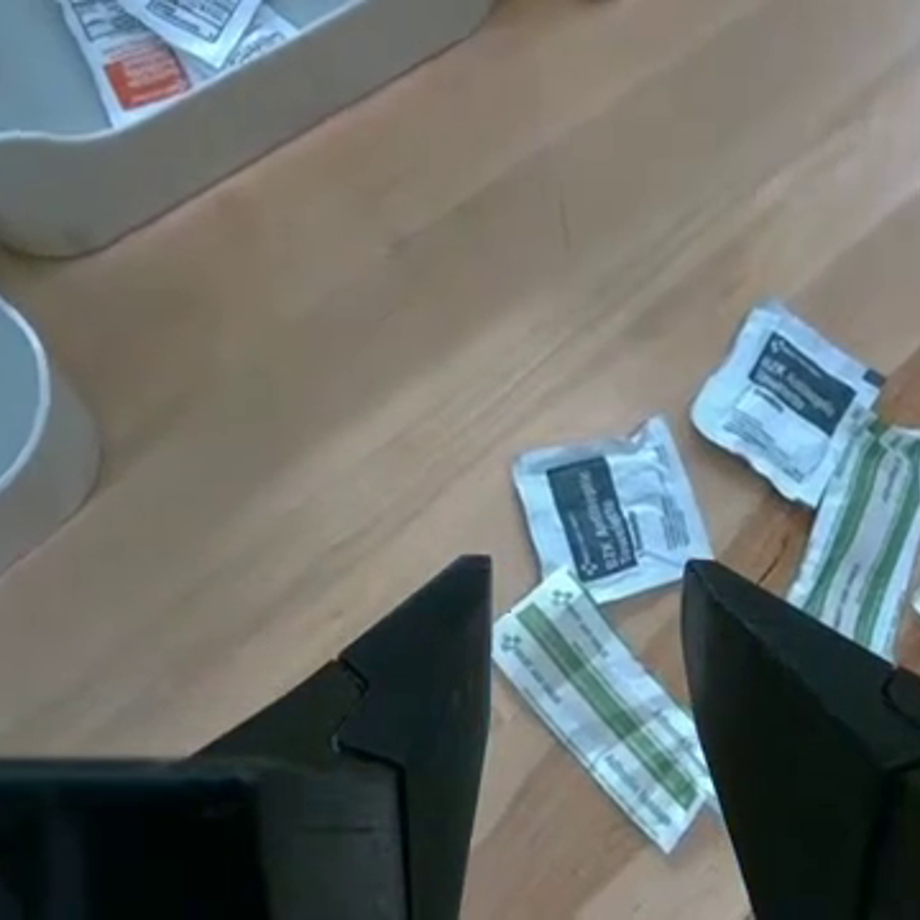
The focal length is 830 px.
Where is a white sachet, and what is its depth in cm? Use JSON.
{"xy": [604, 489], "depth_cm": 25.7}
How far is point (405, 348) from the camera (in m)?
0.25
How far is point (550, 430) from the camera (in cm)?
25.9
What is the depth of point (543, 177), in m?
0.27
